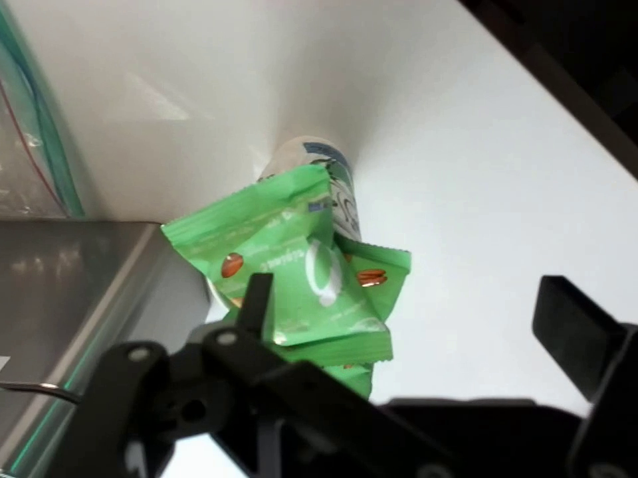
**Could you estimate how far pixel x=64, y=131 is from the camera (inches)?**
Roughly 14.5 in.

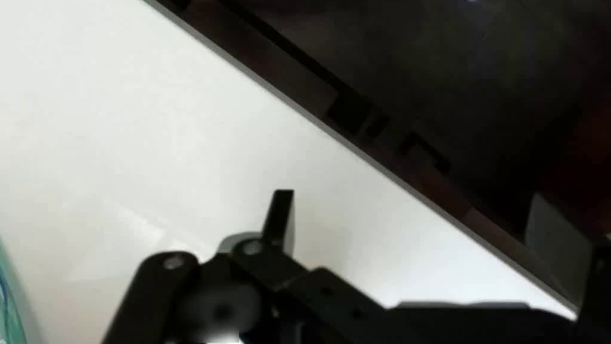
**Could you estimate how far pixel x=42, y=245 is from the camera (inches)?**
Roughly 12.7 in.

